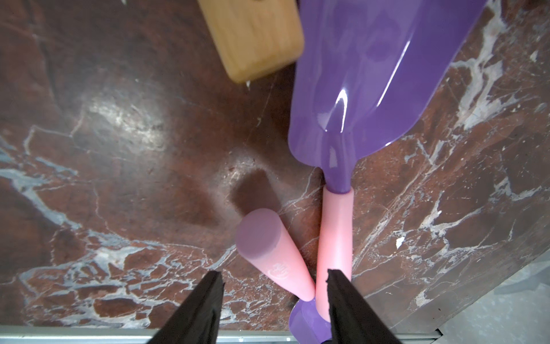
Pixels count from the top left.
The lateral correction needed for the purple shovel is to the right.
The purple shovel appears at a camera distance of 7.3 centimetres.
To line up on the purple shovel, the camera view shows the gripper should go up.
